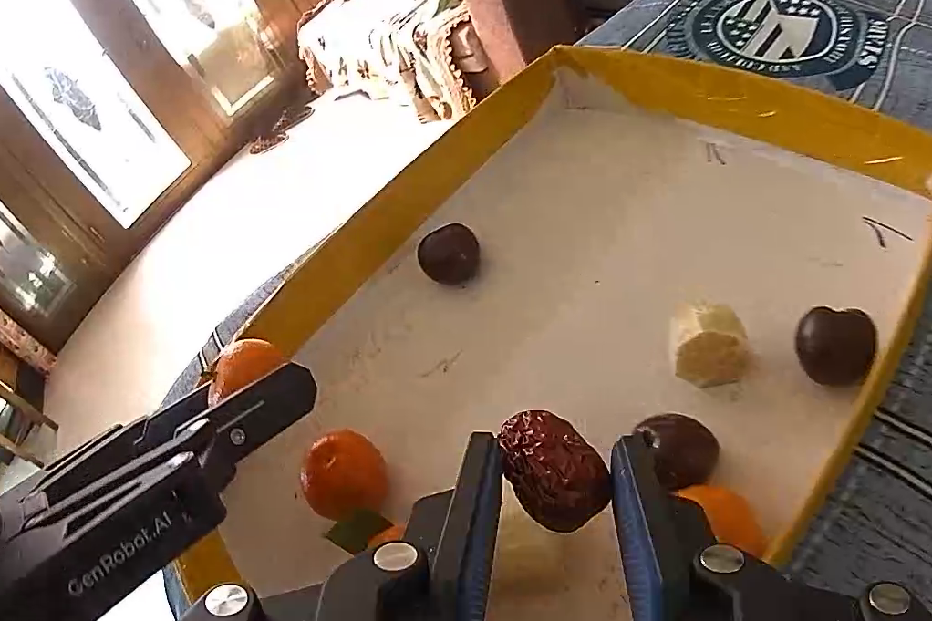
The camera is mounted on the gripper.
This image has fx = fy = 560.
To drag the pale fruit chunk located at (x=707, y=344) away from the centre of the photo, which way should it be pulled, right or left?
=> right
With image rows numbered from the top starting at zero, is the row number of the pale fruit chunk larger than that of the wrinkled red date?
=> no
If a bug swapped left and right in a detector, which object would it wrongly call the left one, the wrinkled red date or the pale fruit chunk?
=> the pale fruit chunk
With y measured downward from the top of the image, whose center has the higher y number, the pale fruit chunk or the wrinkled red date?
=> the wrinkled red date
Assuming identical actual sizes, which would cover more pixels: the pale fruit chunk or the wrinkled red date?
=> the wrinkled red date
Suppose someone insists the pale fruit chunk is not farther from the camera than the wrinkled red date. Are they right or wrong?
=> wrong
